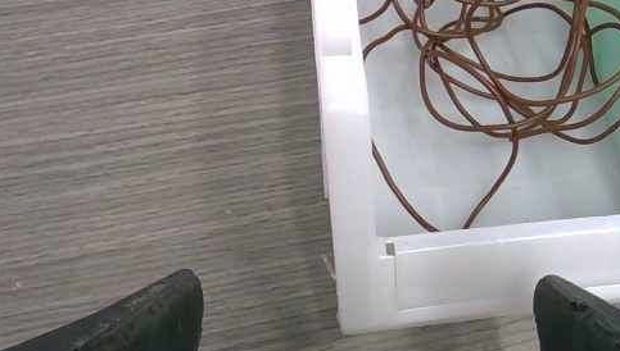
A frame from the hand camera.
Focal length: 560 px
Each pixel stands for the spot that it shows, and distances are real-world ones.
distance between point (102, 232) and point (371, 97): 11 centimeters.
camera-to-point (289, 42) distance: 22 centimeters.
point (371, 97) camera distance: 21 centimeters.
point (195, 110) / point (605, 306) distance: 16 centimeters.
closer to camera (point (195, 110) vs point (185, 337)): Point (185, 337).
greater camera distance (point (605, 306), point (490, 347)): Point (490, 347).
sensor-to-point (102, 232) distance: 19 centimeters.
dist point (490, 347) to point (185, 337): 10 centimeters.
